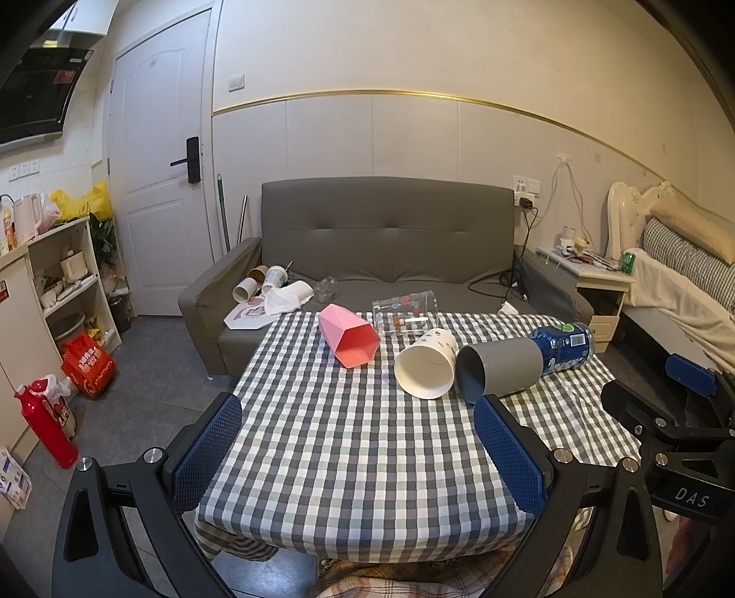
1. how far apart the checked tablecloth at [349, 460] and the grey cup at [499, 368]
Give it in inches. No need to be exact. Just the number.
7
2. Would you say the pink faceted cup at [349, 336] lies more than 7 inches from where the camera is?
yes
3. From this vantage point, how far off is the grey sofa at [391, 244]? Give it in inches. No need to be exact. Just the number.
46
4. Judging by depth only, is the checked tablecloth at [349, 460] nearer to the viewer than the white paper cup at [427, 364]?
yes
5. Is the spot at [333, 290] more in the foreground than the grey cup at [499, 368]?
no
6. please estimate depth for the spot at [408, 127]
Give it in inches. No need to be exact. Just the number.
41
